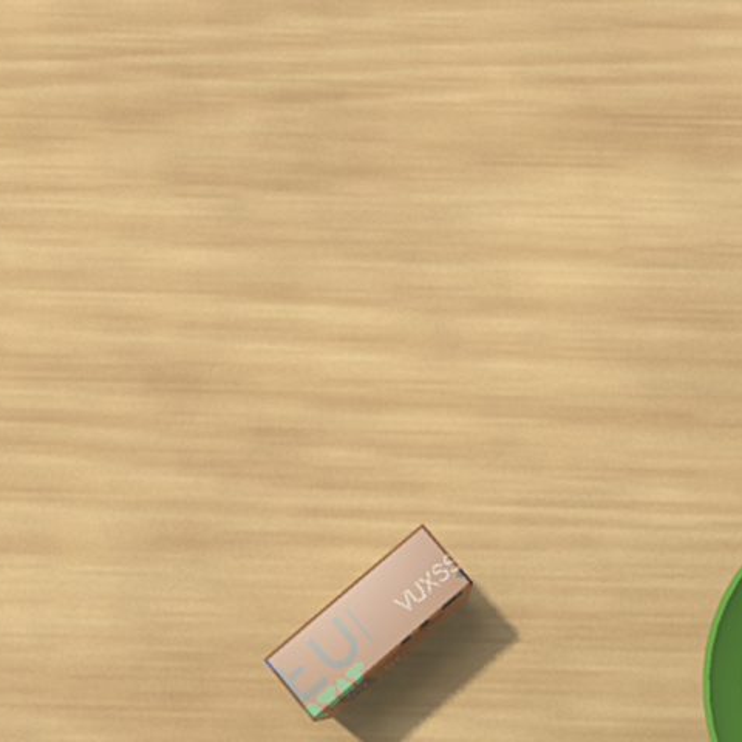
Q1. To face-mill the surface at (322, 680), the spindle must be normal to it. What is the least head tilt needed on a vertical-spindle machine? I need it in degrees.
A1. 0

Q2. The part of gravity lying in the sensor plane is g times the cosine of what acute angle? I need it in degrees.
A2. 77

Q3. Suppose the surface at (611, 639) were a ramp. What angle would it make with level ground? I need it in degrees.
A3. 0

